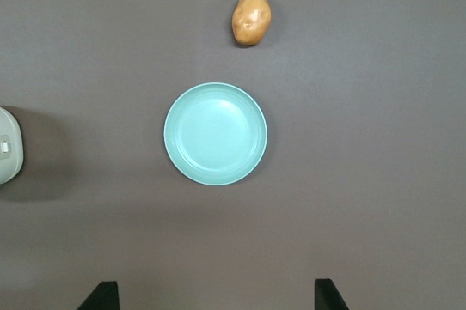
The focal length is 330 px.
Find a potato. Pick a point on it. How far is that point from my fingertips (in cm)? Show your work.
Where the fingertips would meet: pixel (220, 276), depth ≈ 15.5 cm
Potato: pixel (251, 18), depth ≈ 55.6 cm
Ahead = object depth − fingertip depth = 55.6 − 15.5 = 40.1 cm
Right of the fingertips ≈ 2.7 cm
Down from the fingertips ≈ -29.7 cm
Total distance = √(ahead² + right² + down²) = √(40.1² + 2.7² + (-29.7)²) = 50.0 cm
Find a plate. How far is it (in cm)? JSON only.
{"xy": [216, 135], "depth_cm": 63.9}
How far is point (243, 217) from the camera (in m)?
0.674
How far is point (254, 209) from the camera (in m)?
0.671
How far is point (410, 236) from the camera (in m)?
0.681
